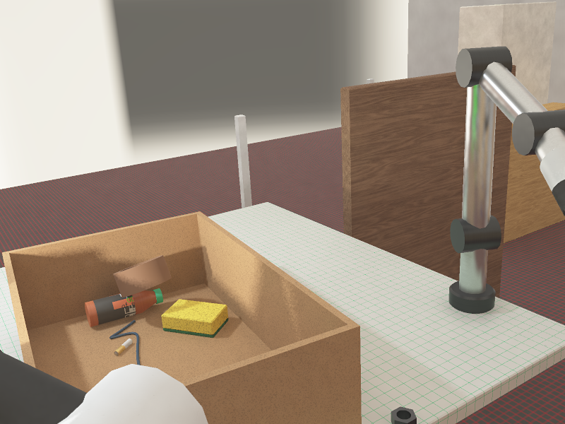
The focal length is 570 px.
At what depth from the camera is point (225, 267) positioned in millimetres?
1152

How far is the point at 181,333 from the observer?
1.094 metres

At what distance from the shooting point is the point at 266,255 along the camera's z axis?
1.446 m

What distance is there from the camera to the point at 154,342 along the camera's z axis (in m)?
1.070

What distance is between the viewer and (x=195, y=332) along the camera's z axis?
1.083 meters

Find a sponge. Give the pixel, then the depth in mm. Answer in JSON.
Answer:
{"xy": [195, 318], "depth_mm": 1077}

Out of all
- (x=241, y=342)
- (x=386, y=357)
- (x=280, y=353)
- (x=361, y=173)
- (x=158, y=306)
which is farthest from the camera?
(x=361, y=173)

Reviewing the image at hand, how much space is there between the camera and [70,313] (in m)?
1.171

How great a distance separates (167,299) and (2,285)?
433 mm

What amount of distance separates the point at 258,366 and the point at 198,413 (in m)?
0.302

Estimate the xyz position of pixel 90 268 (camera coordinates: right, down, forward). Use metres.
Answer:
(-0.392, 0.114, 1.167)

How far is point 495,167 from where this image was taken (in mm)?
2009

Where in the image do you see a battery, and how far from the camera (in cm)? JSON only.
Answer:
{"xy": [123, 347], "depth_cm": 104.2}

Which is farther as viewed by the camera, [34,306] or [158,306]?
[158,306]

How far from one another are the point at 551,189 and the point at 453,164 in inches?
42.40

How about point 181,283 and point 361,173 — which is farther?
point 361,173

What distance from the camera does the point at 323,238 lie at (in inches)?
60.46

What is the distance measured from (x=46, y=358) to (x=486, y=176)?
864 millimetres

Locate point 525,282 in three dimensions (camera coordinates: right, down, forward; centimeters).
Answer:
(111.1, 32.2, 262.4)

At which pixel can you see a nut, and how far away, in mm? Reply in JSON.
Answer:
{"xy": [403, 416], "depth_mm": 830}
